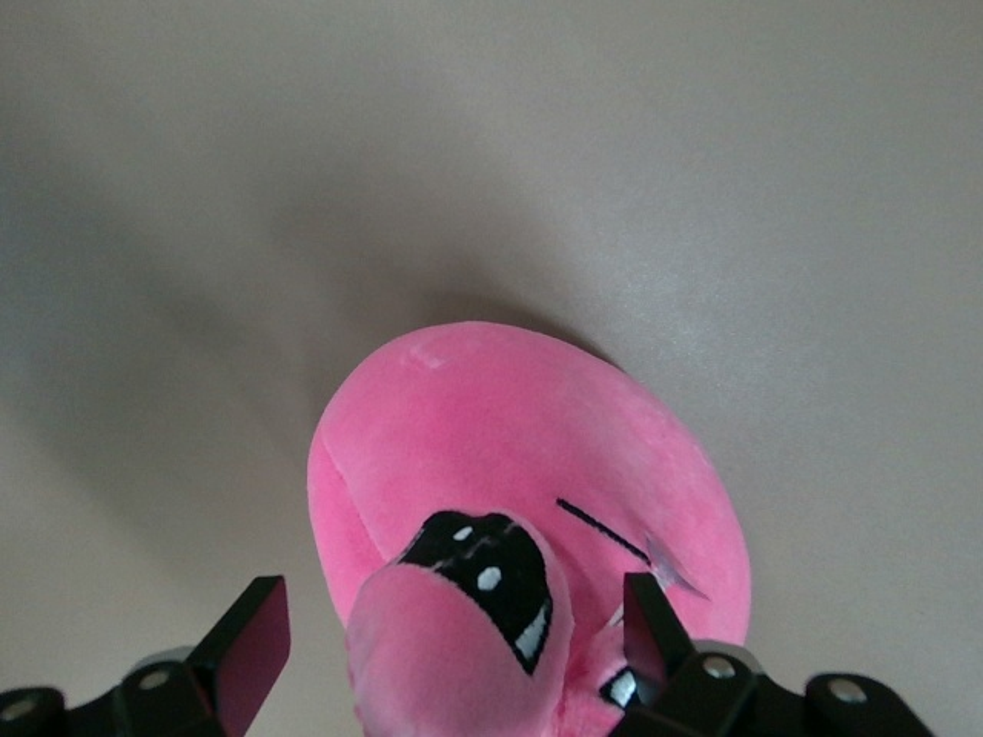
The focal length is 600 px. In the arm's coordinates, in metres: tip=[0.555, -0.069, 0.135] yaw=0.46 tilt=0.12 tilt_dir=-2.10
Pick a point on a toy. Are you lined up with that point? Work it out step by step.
Toy: pixel (507, 447)
Going straight down, the gripper lands at: (499, 439)
Error right in the picture ≈ 0.012 m
Error up in the picture ≈ 0.032 m
Picture right, in the arm's axes = (cos(yaw), sin(yaw)) = (cos(0.46), sin(0.46)) = (0.896, 0.444)
Picture up, in the arm's axes = (-sin(yaw), cos(yaw)) = (-0.444, 0.896)
Move = error right × picture right + error up × picture up = 0.012 × (0.896, 0.444) + 0.032 × (-0.444, 0.896) = (-0.003, 0.034) m
Target = tip + move = (0.555, -0.069) + (-0.003, 0.034) = (0.552, -0.035) m
Distance to move = √((-0.003)² + 0.034²) = 0.034 m
Lined up (within 0.02 m)? 0.034 ≥ 0.02, so no
